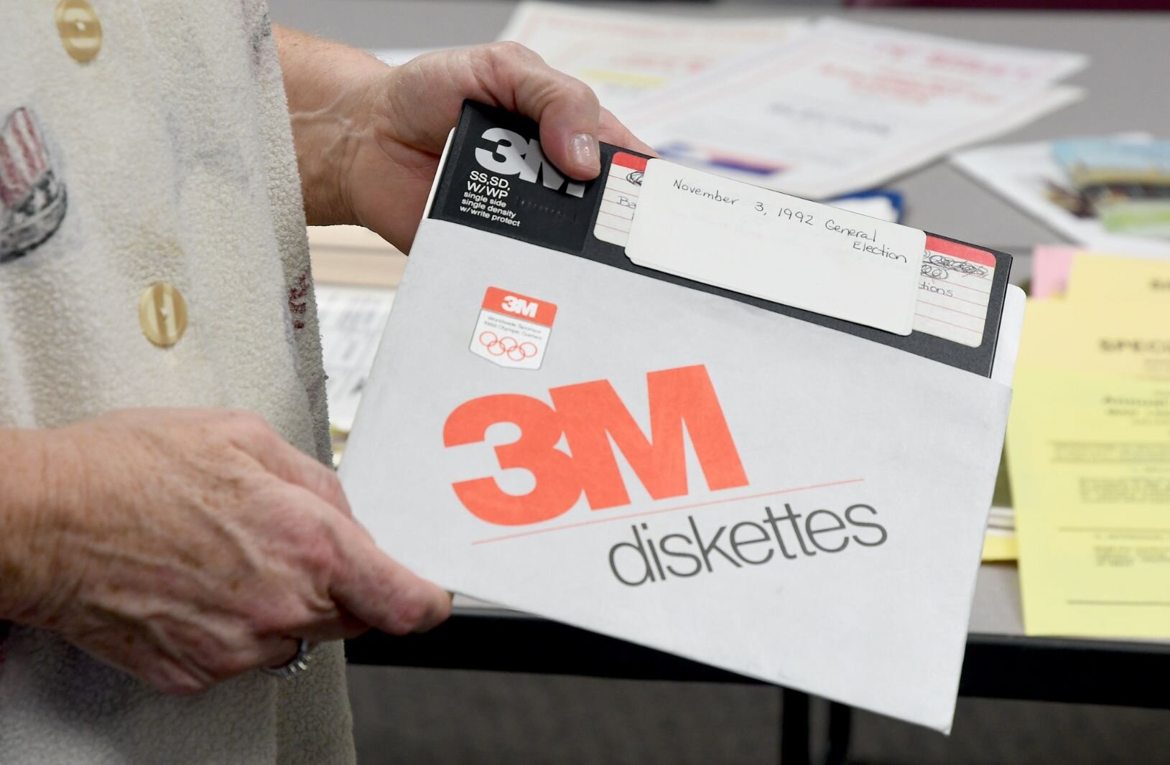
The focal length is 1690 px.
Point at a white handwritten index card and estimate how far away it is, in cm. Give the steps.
Pixel: (776, 246)
Opposite edges: (638, 208), (916, 285)
Apparent size = √((916 - 638)² + (285 - 208)²) = 288 px
Actual size ≈ 10.2 cm
Depth = focal length × actual size / apparent size = 1690 × 10.2 / 288 = 59.9 cm
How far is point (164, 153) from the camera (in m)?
0.56
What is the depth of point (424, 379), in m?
0.57
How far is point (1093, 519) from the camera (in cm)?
71.7
